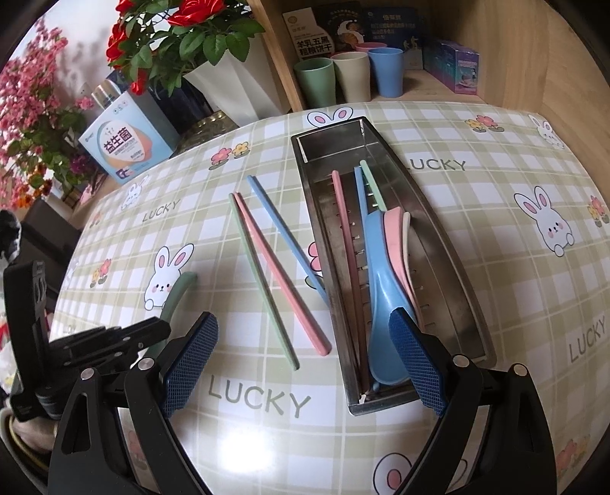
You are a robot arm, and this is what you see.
* **pixel [192, 150] depth estimate:** 42.3 cm.
* **pixel [343, 191] depth estimate:** 24.6 cm.
* **pixel [149, 319] depth estimate:** 18.8 cm.
* **pixel [445, 192] depth estimate:** 21.0 cm.
* **pixel [414, 344] depth estimate:** 8.3 cm.
* **pixel [238, 272] depth estimate:** 23.2 cm.
